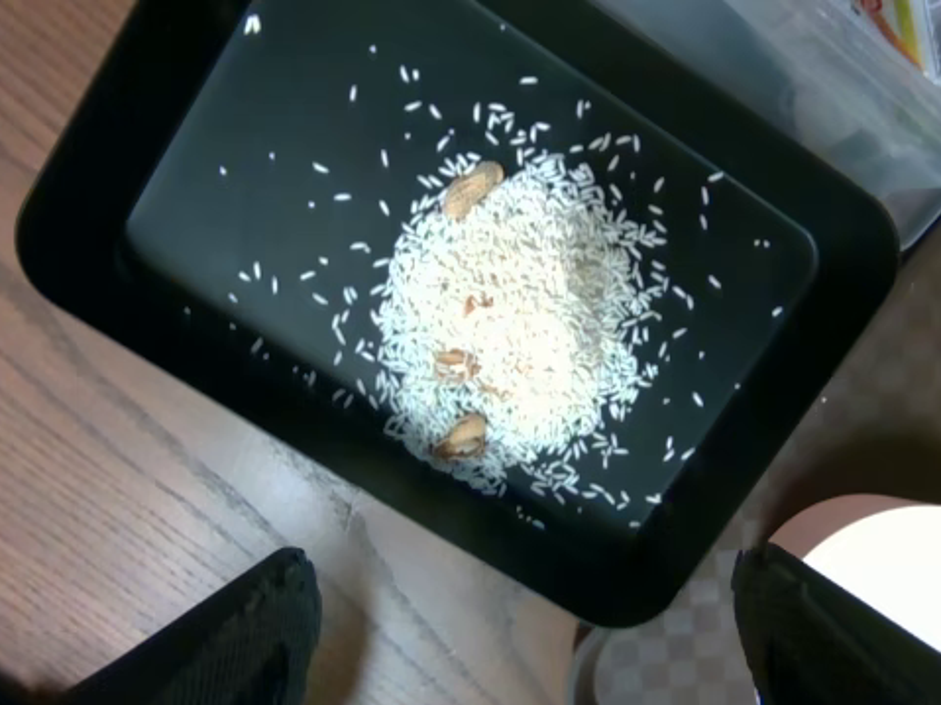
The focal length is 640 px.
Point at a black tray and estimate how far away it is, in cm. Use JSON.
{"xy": [144, 226], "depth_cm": 25.4}
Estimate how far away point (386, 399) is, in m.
0.266
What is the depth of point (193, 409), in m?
0.268
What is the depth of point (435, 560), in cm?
28.0
